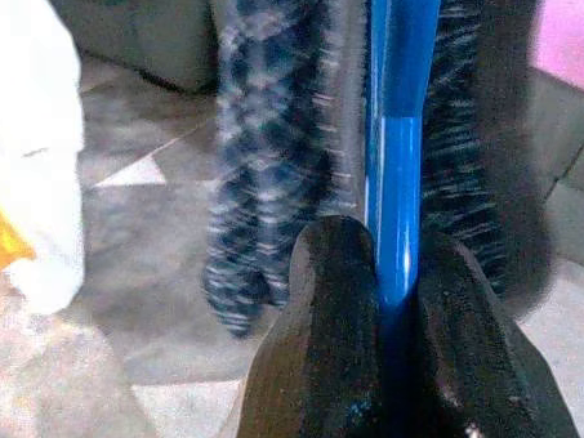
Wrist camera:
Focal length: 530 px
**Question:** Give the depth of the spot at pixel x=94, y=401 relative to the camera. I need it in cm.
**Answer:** It's roughly 82.4 centimetres from the lens.

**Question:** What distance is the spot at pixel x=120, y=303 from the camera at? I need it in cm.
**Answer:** It's 93.8 centimetres away.

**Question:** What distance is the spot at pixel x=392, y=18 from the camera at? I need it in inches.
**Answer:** It's 2.8 inches away.

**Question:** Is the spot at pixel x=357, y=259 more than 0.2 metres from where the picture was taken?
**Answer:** No.

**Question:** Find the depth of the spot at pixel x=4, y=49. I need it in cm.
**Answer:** 63.3 centimetres or so.

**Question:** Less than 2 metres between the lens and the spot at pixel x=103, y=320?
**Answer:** Yes.

